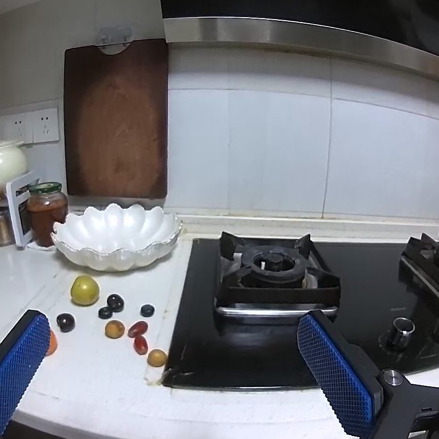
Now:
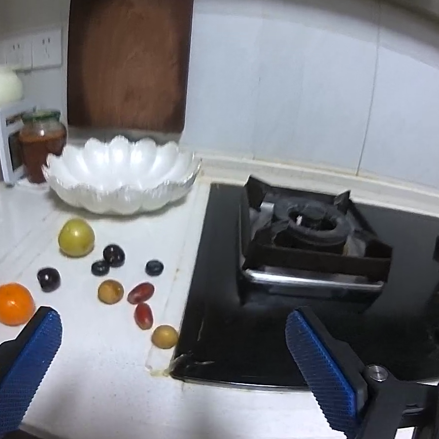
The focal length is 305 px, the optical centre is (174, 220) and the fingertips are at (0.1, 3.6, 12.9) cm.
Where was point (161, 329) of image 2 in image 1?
[153, 352]
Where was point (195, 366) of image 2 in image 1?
[180, 376]
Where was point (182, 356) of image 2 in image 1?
[170, 370]
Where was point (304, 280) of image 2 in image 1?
[268, 311]
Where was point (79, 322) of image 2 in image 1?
[92, 351]
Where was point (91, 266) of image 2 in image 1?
[98, 312]
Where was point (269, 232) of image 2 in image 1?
[235, 277]
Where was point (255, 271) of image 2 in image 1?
[227, 308]
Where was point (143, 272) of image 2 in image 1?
[138, 314]
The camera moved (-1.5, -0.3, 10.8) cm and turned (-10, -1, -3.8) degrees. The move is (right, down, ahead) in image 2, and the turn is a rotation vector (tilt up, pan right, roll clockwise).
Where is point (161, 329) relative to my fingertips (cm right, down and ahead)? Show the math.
Match in image 1: (153, 352)
Lens distortion: too large to triangulate
Depth by eye ≈ 27.3 cm
Right of the camera ≈ -1.2 cm
Down from the camera ≈ 10.3 cm
Offset = (right, down, depth) - fingertips = (-1.2, 10.3, 27.3) - (0.1, 3.6, 12.9) = (-1.3, 6.7, 14.4) cm
Between the fingers? no
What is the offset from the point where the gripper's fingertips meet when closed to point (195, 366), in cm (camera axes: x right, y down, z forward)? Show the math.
Match in image 1: (180, 376)
Lens distortion: too large to triangulate
Depth by eye ≈ 24.4 cm
Right of the camera ≈ 1.9 cm
Down from the camera ≈ 12.8 cm
Offset = (right, down, depth) - fingertips = (1.9, 12.8, 24.4) - (0.1, 3.6, 12.9) = (1.8, 9.2, 11.5) cm
Between the fingers? no
